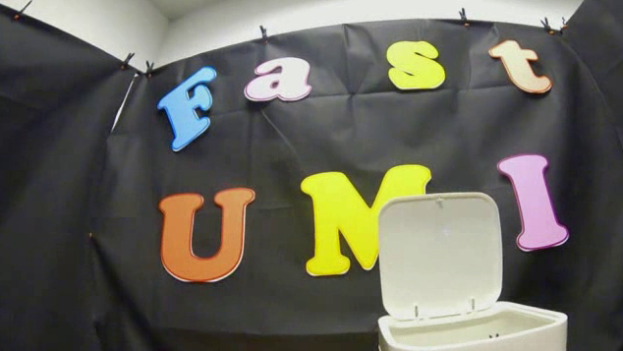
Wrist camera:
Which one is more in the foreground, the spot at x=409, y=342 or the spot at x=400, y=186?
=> That's the spot at x=409, y=342.
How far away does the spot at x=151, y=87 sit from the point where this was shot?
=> Roughly 106.5 cm from the viewpoint.
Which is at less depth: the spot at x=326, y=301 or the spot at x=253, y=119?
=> Closer: the spot at x=326, y=301
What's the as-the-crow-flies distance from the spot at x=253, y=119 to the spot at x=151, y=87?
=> Estimated: 51.1 cm.
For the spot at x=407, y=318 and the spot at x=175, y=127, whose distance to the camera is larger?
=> The spot at x=175, y=127 is deeper.
